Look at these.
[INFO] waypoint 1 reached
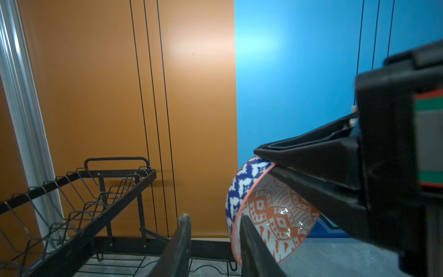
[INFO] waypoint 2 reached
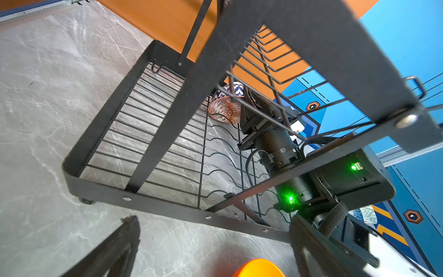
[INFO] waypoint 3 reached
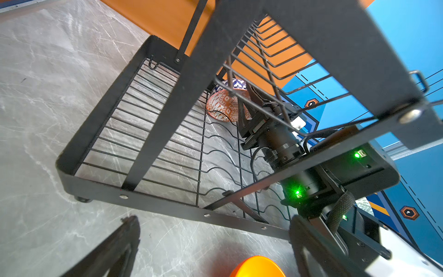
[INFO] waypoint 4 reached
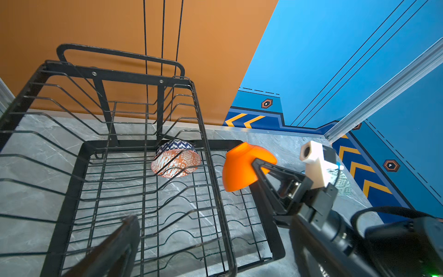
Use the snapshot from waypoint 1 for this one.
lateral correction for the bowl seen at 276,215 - Right.
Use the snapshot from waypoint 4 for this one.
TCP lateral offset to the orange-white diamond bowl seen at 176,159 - 8.7 centimeters left.
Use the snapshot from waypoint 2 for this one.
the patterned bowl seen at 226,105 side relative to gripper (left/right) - Right.
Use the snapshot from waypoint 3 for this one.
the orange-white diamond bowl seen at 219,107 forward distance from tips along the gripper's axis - 29.8 centimeters.
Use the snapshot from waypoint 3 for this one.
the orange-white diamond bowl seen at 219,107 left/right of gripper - Right.
